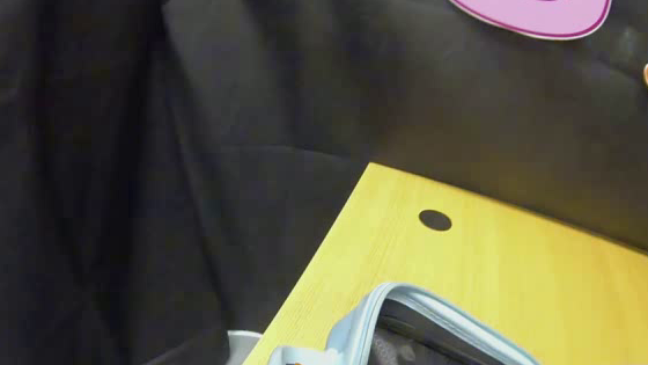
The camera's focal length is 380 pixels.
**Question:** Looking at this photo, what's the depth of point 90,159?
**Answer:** Approx. 47.1 cm.

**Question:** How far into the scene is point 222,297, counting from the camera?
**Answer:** Approx. 89.6 cm.

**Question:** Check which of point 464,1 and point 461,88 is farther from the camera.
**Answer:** Point 461,88.

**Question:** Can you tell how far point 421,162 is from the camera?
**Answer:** Approx. 67.2 cm.

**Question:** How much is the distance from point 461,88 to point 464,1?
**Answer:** Approx. 16.3 cm.

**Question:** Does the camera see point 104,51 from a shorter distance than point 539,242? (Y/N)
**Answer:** Y.

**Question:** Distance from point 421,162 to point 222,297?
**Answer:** Approx. 62.7 cm.

